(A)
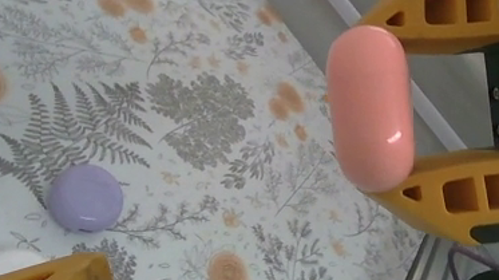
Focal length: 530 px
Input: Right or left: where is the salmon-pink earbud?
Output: Right
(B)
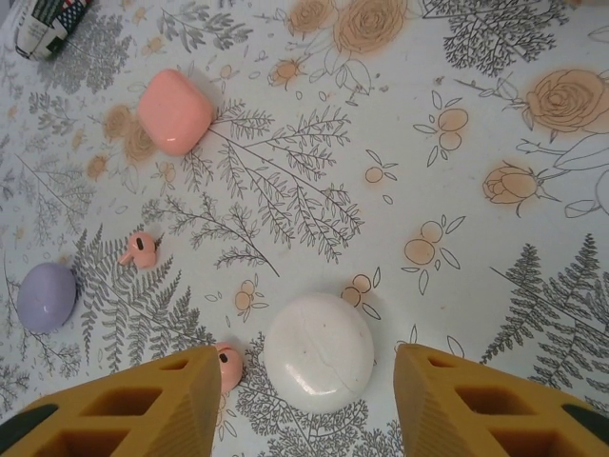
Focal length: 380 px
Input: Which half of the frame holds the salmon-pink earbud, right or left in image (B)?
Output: Left
